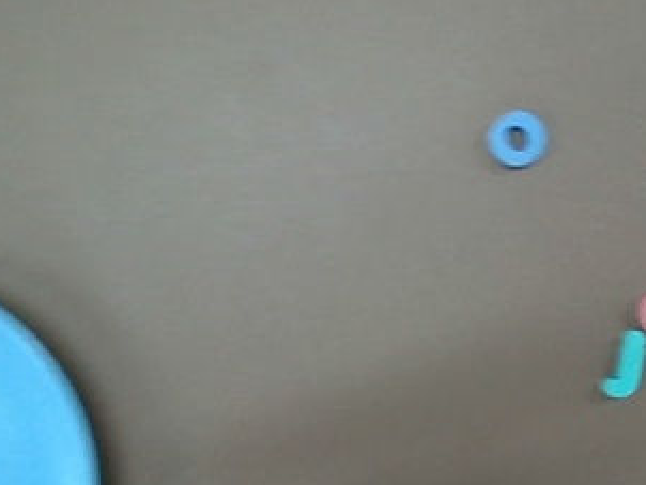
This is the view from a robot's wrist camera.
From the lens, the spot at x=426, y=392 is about 0.385 m away.
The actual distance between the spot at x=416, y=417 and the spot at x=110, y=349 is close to 0.145 m.
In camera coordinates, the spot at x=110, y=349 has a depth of 0.388 m.
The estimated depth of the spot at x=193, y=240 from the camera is 0.389 m.
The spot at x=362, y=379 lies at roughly 0.386 m from the camera.
